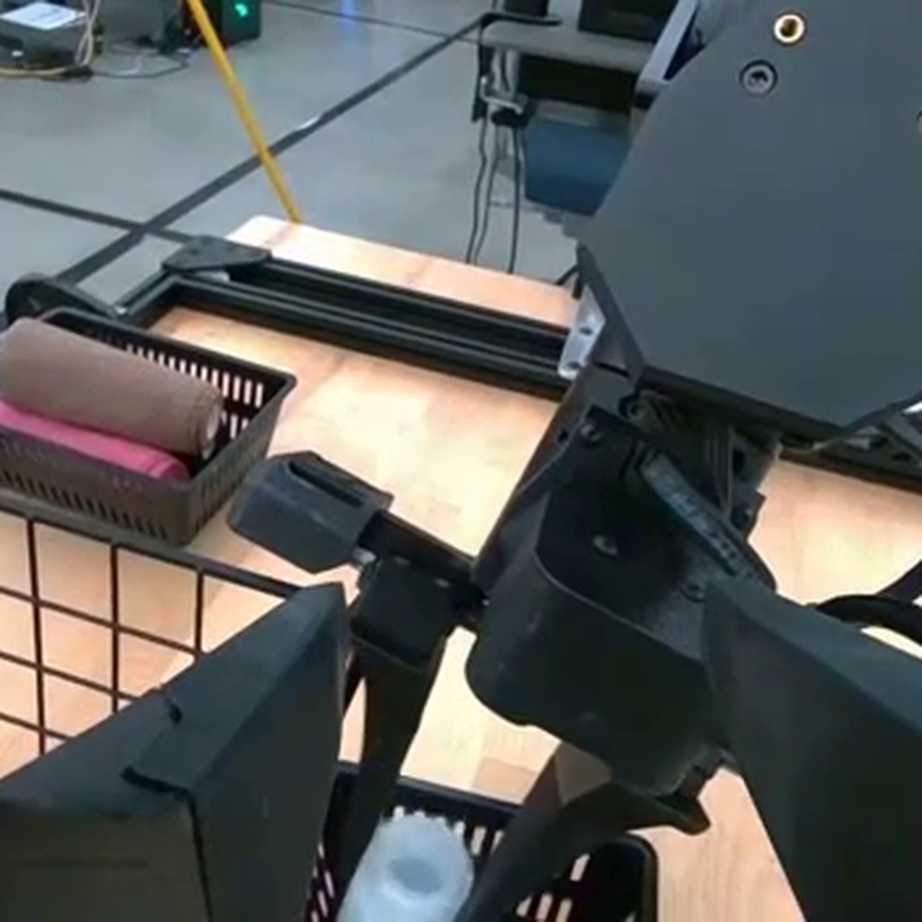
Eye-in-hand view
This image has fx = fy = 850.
If the camera wanted to lean toward the brown roll, which way would it lean, left or right?
Left.

If the camera panned left, would the brown roll's distance from the centre of the view grow?
No.

